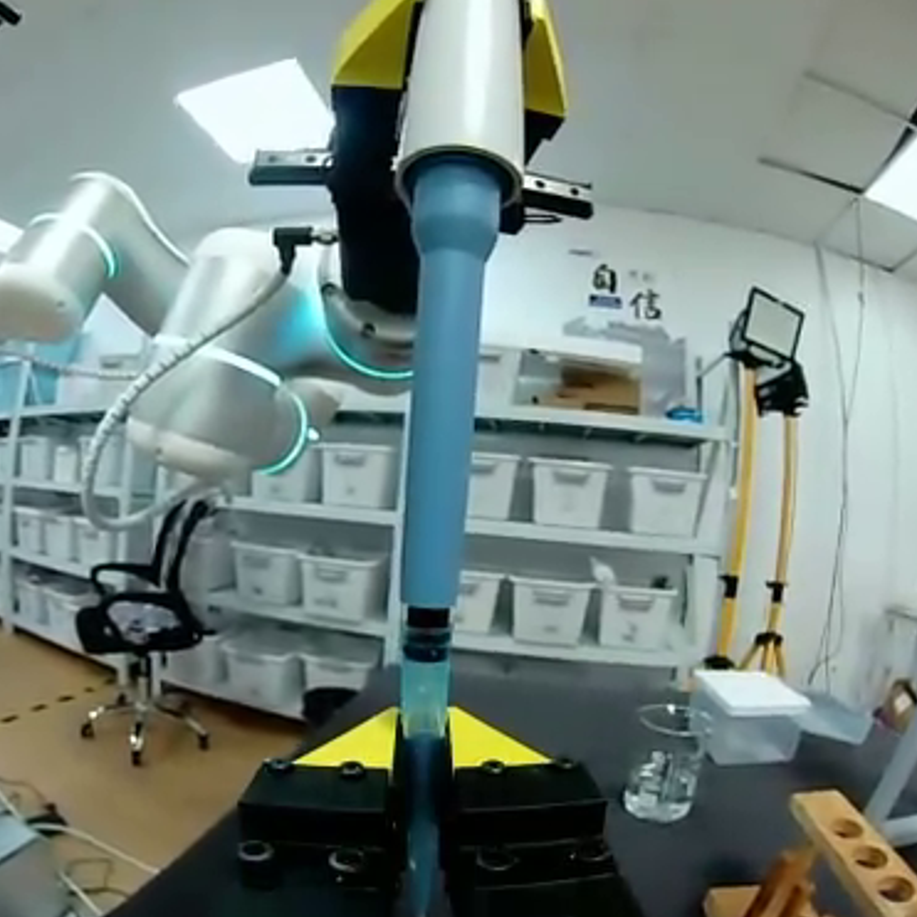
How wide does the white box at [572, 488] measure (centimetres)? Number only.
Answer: 25
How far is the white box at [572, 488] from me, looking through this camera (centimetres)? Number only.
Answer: 178
